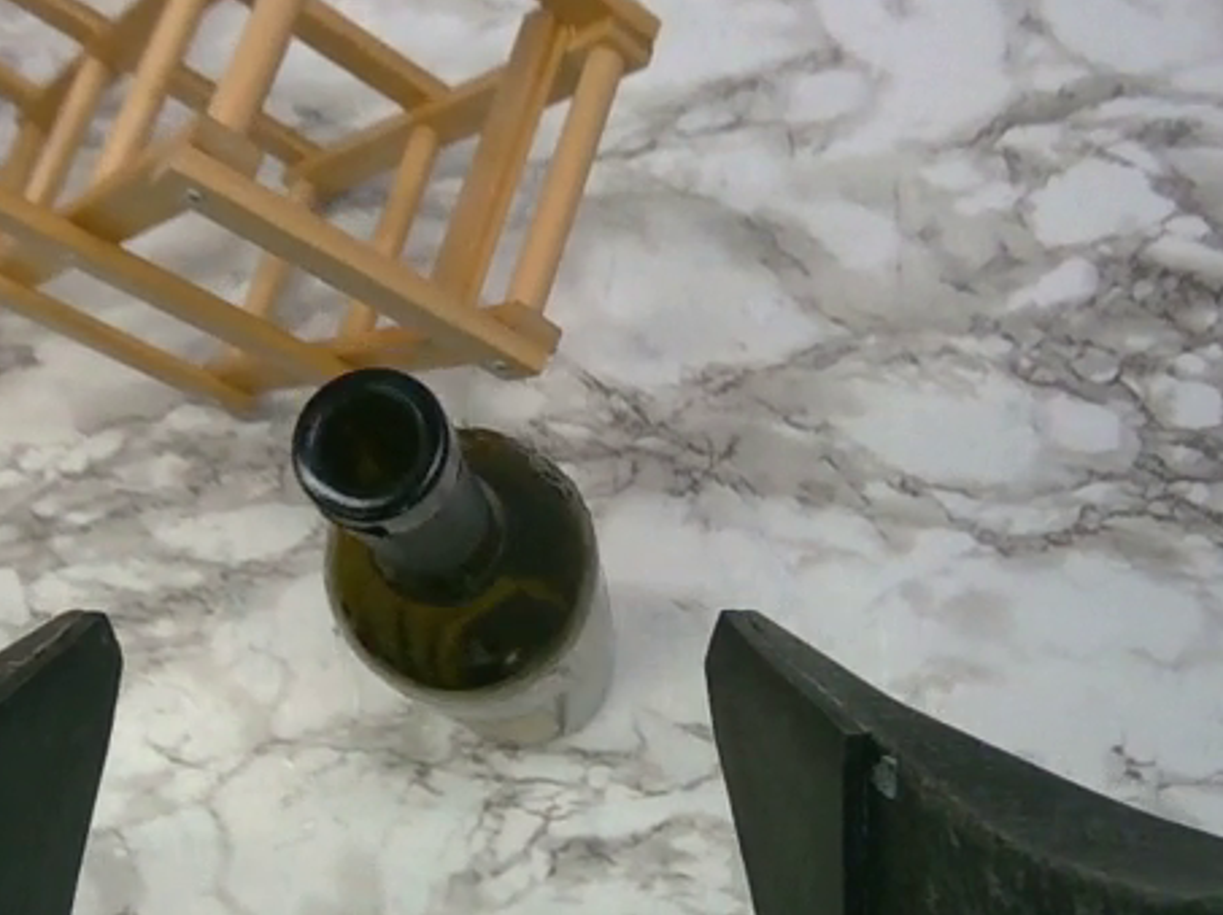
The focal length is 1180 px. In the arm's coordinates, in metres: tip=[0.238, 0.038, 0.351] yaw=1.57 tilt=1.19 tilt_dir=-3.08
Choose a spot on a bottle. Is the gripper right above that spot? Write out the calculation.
Bottle: pixel (463, 560)
Going straight down, the gripper lands at: (583, 793)
Offset right in the image ≈ -0.011 m
Offset up in the image ≈ 0.038 m
Image right, in the arm's axes = (cos(yaw), sin(yaw)) = (cos(1.57), sin(1.57)) = (0.001, 1.000)
Image up, in the arm's axes = (-sin(yaw), cos(yaw)) = (-1.000, 0.001)
Move = offset right × image right + offset up × image up = -0.011 × (0.001, 1.000) + 0.038 × (-1.000, 0.001) = (-0.038, -0.011) m
Target = tip + move = (0.238, 0.038) + (-0.038, -0.011) = (0.200, 0.027) m
Distance to move = √((-0.038)² + (-0.011)²) = 0.040 m
Lined up (within 0.02 m)? 0.040 ≥ 0.02, so no
